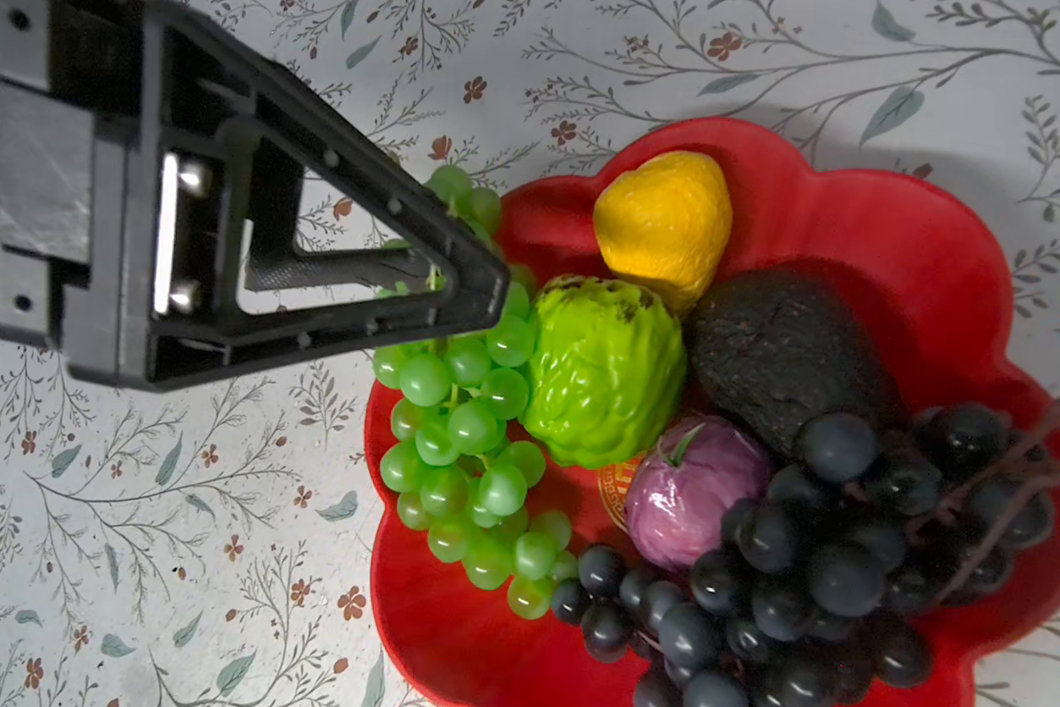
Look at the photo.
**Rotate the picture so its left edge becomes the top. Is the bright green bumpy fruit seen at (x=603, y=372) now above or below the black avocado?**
above

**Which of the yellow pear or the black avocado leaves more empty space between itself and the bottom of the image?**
the yellow pear

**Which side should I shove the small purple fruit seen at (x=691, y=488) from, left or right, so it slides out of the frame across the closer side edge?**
left

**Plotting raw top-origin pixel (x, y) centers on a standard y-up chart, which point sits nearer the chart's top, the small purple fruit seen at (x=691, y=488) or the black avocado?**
the small purple fruit

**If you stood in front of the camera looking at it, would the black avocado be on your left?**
yes

